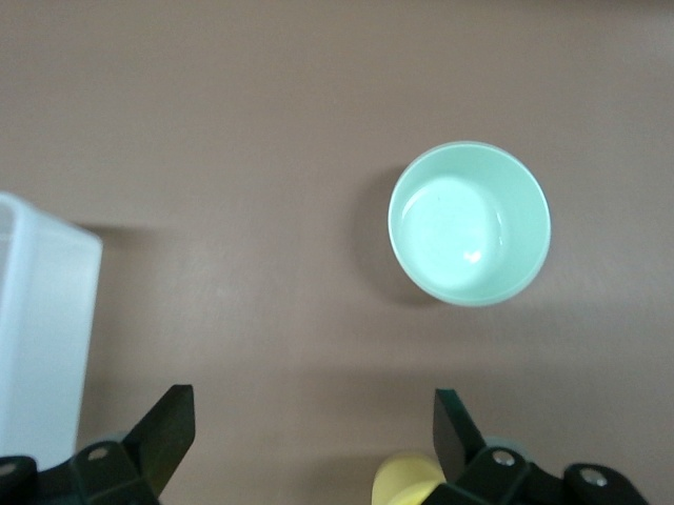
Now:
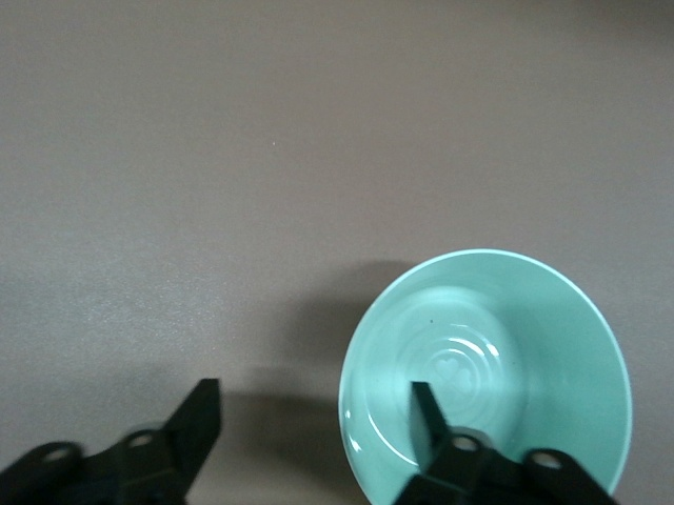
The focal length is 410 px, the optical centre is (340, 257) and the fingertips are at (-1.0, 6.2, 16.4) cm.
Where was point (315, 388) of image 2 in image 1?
[373, 240]
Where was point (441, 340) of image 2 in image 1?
[446, 208]
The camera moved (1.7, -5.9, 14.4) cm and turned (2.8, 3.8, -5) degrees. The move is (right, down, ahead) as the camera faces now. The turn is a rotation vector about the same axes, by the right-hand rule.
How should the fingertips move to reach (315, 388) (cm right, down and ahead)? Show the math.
Same point in image 1: (373, 240)
Lens distortion: small
Corrected for the turn = (373, 240) rotated by (-2.8, -3.8, 5) degrees = (346, 262)
Disparity in y = 262 − 388 = -126 px
Pixels from centre = 262 − 257 = 5 px
Depth = (focal length × move down − pixels from centre × move ahead) / disparity = (410 × (-5.9) − 5 × 14.4) / (-126) = (-2419 − 72) / (-126) = -2491 / (-126) = 19.8 cm
Right of the camera = (x − centre x) × depth / focal length = (315 − 340) × 19.8 / 410 = -1.2 cm
Down from the camera = (y − centre y) × depth / focal length = (388 − 257) × 19.8 / 410 = 6.3 cm
From the fingertips = (right, down, depth) − fingertips = (-1.2, 6.3, 19.8) − (-1.0, 6.2, 16.4) = (-0.2, 0.1, 3.4) cm
Is that point where the fingertips would close? no
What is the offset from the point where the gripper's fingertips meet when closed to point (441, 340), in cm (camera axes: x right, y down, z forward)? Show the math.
Same point in image 1: (446, 208)
Lens distortion: small
Corrected for the turn = (446, 208) rotated by (-2.8, -3.8, 5) degrees = (420, 237)
Disparity in y = 237 − 340 = -103 px
Pixels from centre = 237 − 257 = -20 px
Depth = (focal length × move down − pixels from centre × move ahead) / disparity = (410 × (-5.9) − (-20) × 14.4) / (-103) = (-2419 − (-288)) / (-103) = -2131 / (-103) = 20.7 cm
Right of the camera = (x − centre x) × depth / focal length = (441 − 340) × 20.7 / 410 = 5.1 cm
Down from the camera = (y − centre y) × depth / focal length = (340 − 257) × 20.7 / 410 = 4.2 cm
From the fingertips = (right, down, depth) − fingertips = (5.1, 4.2, 20.7) − (-1.0, 6.2, 16.4) = (6.1, -2.0, 4.3) cm
Is that point where the fingertips would close? no
